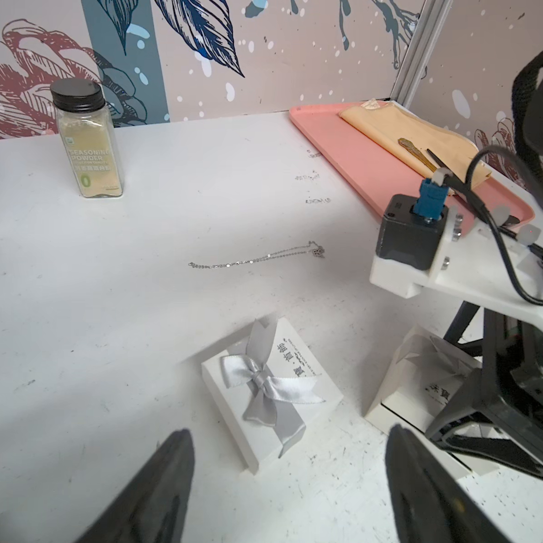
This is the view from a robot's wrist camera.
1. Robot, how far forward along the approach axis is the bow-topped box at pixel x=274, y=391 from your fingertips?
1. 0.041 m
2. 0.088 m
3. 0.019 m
2
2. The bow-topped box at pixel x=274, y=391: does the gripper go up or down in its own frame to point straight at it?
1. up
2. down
2
